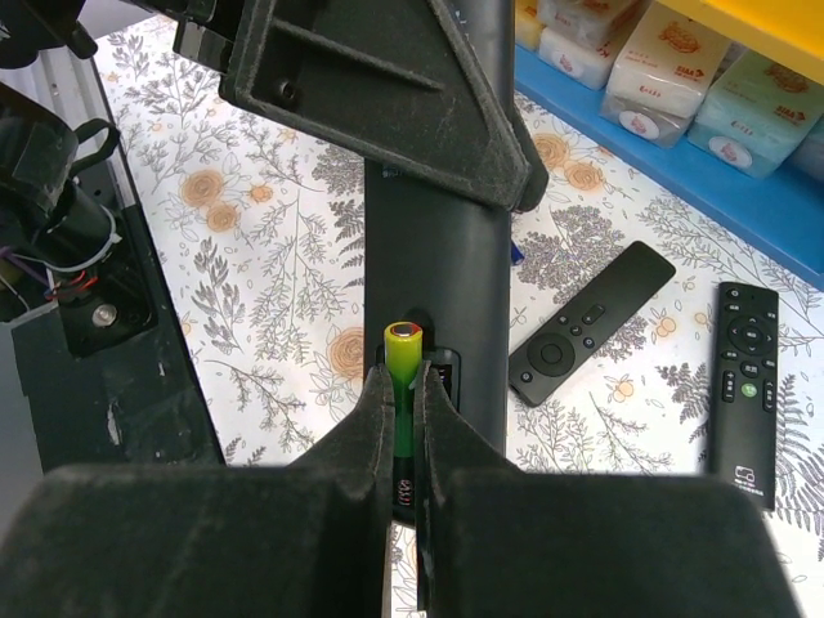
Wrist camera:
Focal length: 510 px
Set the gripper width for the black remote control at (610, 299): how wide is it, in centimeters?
3.7
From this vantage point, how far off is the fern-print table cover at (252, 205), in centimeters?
43.7
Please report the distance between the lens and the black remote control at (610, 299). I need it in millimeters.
361
